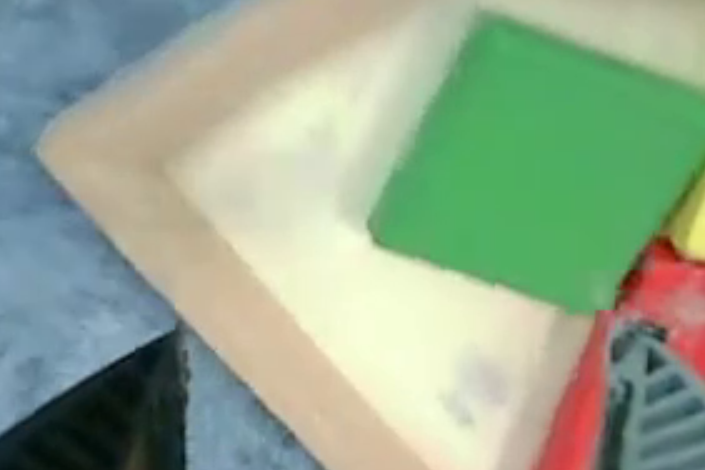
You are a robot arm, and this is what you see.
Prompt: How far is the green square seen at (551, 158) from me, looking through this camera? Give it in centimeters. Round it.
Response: 15 cm from the camera.

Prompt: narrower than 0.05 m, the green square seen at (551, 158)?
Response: yes

